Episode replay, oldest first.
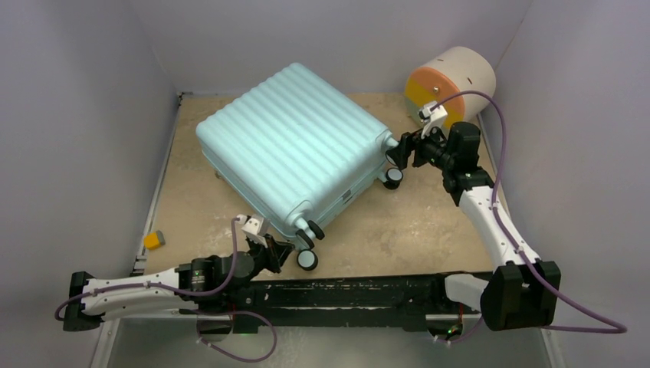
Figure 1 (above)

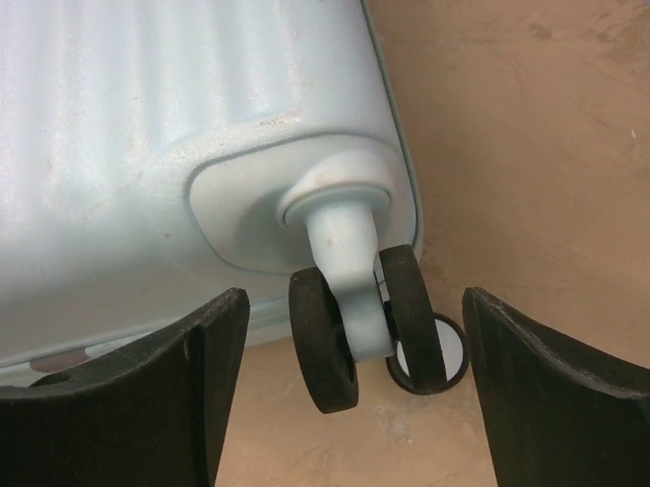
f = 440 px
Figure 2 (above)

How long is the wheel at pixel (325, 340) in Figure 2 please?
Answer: ~2.0 in
